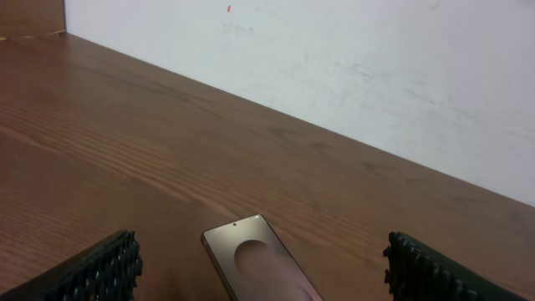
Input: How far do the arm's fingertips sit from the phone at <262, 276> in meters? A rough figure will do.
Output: 0.19 metres
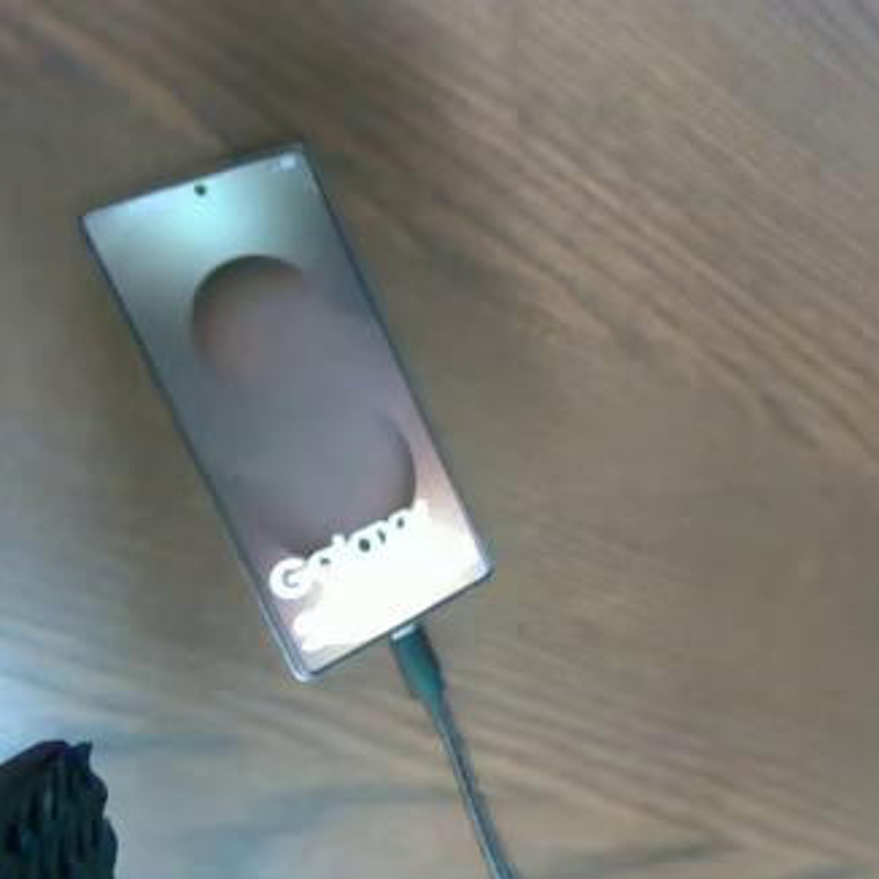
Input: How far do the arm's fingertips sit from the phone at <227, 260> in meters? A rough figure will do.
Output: 0.23 metres
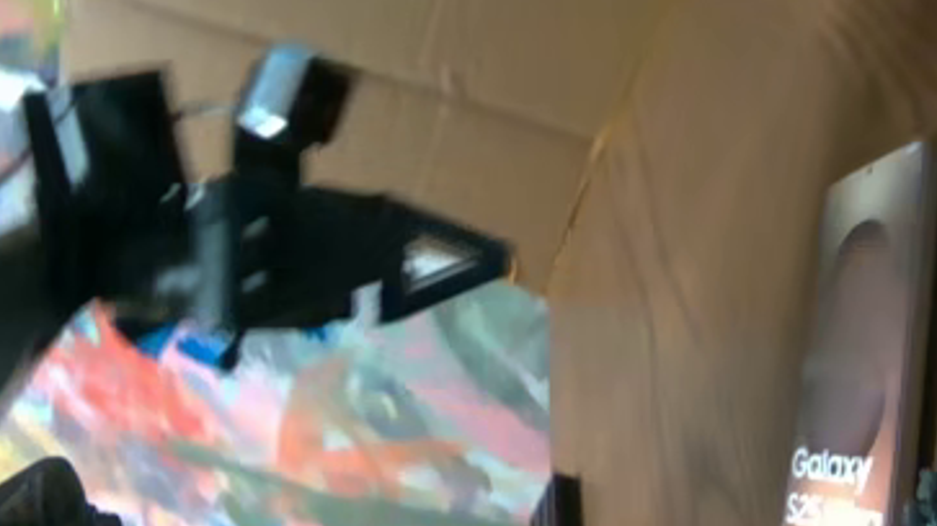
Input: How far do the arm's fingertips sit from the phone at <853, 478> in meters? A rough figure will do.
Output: 0.26 metres
